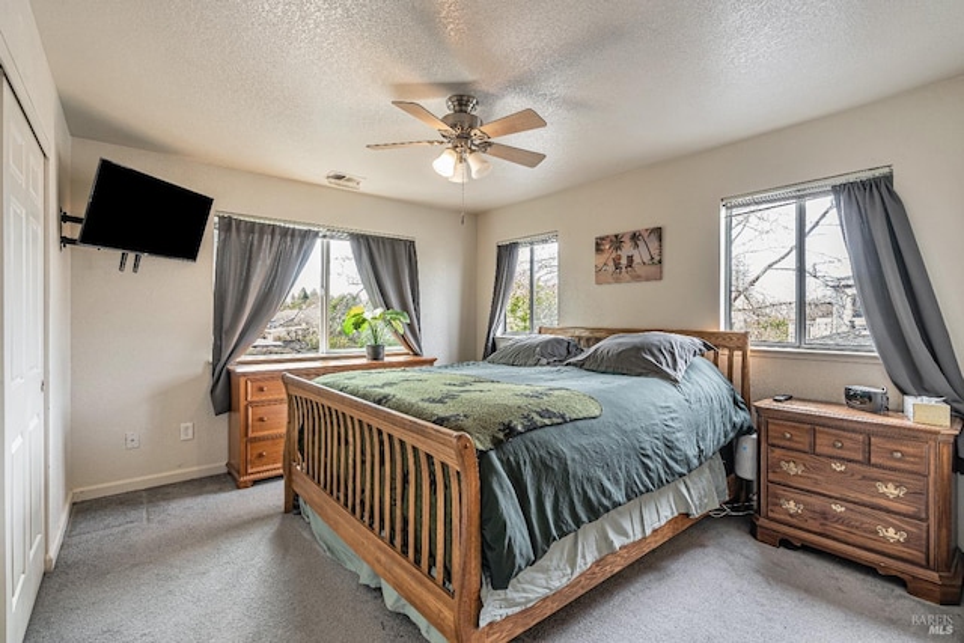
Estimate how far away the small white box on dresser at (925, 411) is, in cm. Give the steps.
Edges: (903, 408), (951, 413)
Actual size ≈ 23.4 cm
Size in pixels = √((951 − 903)² + (413 − 408)²) = 48 px
Focal length ≈ 450 px
Distance from the camera = focal length × actual size / size in pixels = 450 × 23.4 / 48 = 219.4 cm
